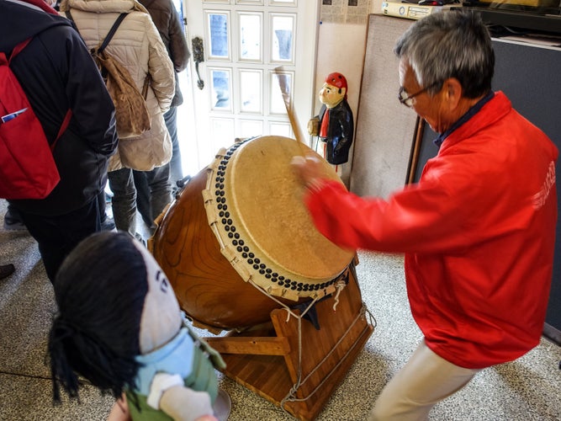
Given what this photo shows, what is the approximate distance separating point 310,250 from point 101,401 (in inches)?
38.2

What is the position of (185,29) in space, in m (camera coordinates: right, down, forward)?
(-0.62, -1.18, 2.75)

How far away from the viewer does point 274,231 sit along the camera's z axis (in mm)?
1176

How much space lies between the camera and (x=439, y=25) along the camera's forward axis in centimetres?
89

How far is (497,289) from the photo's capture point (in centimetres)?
94

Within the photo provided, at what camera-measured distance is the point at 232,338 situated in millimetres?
1536

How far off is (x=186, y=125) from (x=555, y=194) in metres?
2.66

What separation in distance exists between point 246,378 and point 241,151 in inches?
33.6

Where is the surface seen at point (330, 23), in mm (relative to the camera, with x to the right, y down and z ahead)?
(304, -1127, 2526)

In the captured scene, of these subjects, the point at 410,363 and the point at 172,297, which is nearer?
the point at 172,297

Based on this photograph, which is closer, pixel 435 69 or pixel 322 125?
pixel 435 69

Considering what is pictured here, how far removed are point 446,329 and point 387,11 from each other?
178 centimetres

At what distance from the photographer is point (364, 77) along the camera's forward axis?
249 centimetres

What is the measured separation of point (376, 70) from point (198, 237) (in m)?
1.61

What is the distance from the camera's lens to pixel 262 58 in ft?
9.06

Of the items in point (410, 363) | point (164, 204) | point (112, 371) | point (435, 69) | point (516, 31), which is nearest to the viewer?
point (112, 371)

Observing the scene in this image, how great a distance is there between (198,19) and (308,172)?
2.02 meters

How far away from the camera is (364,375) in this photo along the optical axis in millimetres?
1647

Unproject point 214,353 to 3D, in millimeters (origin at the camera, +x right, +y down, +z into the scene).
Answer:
(-123, 267, 789)

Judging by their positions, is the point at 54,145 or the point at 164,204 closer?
the point at 54,145

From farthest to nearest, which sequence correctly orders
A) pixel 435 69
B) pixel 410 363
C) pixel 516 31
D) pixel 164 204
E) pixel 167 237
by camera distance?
pixel 164 204
pixel 516 31
pixel 167 237
pixel 410 363
pixel 435 69

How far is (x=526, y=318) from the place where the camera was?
99cm

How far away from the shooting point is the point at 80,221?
5.31ft
